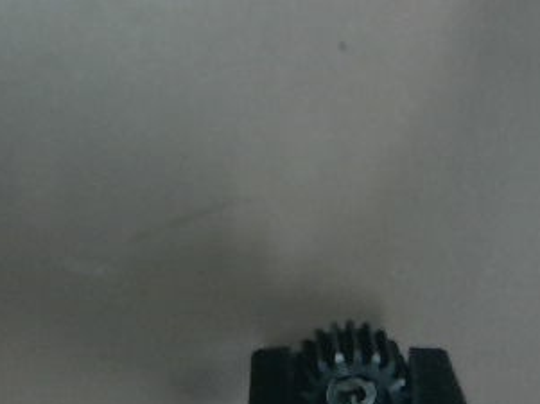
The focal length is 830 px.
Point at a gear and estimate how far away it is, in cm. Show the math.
Location: (348, 368)
Edges: (300, 393), (407, 383)
Size in the image = sqrt((407 - 300)**2 + (393 - 383)**2) = 107 px
Physical size ~ 1.9 cm
Depth = focal length * physical size / size in the image = 830 * 1.9 / 107 = 14.7 cm
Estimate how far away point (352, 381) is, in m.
0.144
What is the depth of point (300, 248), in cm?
15.6
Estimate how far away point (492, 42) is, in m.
0.148
